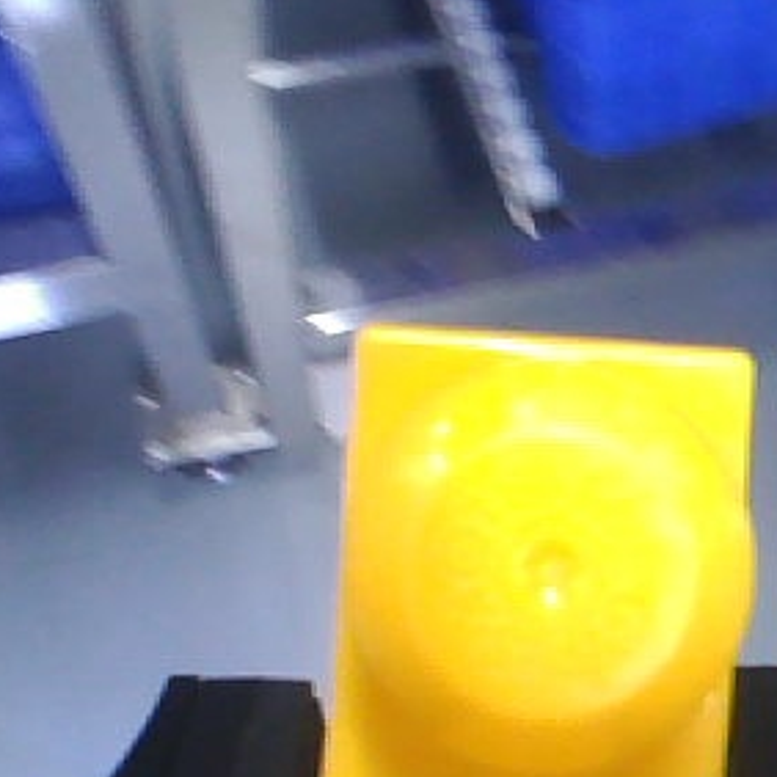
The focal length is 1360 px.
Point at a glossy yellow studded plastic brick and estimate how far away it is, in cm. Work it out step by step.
Position in the image: (530, 731)
Endpoints: (332, 717), (725, 747)
Span in pixels = sqrt((725 - 332)^2 + (747 - 717)^2) = 394 px
Real span: about 3.0 cm
Distance from the camera = focal length * real span / span in pixels = 1360 * 3.0 / 394 = 10.4 cm
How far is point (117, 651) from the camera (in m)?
1.076
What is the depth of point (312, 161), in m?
1.269
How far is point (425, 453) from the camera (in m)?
0.101
